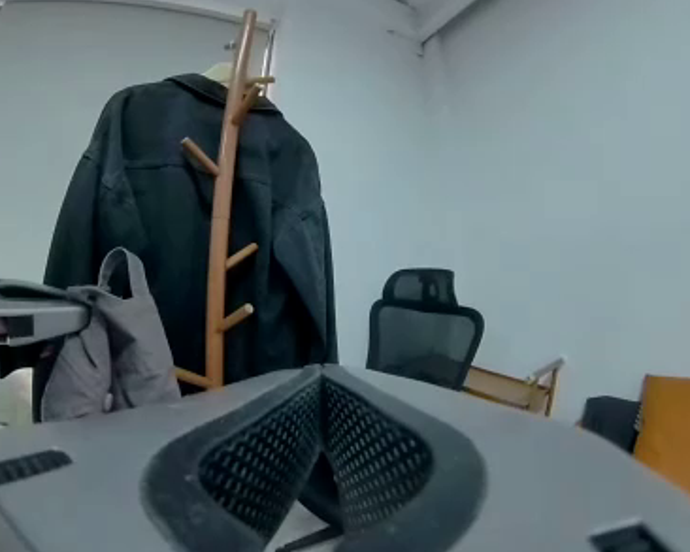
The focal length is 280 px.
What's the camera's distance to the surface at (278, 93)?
about 1.23 m
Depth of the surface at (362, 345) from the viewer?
about 1.52 m
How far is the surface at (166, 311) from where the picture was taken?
about 0.46 m
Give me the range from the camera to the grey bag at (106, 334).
about 0.22 m
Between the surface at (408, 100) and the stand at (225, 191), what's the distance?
about 1.69 m
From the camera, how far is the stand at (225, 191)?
about 0.49 m
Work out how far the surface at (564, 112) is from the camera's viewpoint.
about 1.03 m
